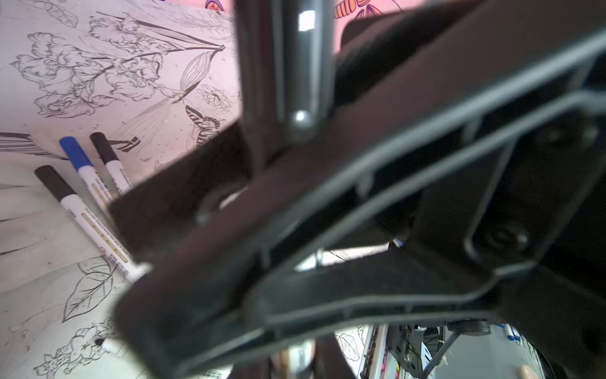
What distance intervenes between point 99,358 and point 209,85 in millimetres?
389

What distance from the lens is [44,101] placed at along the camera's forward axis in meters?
0.239

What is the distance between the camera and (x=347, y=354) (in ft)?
1.018

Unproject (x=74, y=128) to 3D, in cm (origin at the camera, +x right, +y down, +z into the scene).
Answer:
(-25.1, -6.2, 24.4)

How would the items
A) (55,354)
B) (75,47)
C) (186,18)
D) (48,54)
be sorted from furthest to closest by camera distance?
(186,18) → (75,47) → (48,54) → (55,354)

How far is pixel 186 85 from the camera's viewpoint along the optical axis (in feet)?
1.225

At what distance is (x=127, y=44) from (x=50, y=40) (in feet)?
0.300

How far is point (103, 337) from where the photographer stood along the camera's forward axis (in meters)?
0.182

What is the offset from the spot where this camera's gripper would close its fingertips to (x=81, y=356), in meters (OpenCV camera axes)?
(-0.171, 0.079, 0.077)

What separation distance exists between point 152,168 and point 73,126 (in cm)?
9.0

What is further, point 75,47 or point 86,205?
point 75,47

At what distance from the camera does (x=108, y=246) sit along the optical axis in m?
0.199

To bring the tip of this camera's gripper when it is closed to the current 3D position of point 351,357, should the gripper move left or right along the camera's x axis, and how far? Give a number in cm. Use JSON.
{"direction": "right", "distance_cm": 8.6}

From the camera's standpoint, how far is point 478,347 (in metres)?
0.504

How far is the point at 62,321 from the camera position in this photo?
0.570 feet

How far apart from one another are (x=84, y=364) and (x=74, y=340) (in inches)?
0.81

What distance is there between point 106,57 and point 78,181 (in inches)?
8.10

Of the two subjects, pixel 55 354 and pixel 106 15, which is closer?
pixel 55 354

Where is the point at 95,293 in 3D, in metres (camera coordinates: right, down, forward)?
(-0.178, 0.092, 0.192)

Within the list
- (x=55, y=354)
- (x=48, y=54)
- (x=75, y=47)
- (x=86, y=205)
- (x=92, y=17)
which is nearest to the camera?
(x=55, y=354)

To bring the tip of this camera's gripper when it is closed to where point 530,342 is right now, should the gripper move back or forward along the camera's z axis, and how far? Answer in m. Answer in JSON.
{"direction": "back", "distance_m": 0.043}

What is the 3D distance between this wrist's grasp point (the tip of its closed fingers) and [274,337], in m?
0.065

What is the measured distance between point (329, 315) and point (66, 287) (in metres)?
0.256

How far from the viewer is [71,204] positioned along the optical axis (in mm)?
196

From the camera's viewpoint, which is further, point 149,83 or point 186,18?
point 186,18

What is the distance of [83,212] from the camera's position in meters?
0.198

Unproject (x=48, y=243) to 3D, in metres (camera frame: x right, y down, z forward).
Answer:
(-0.214, 0.048, 0.186)
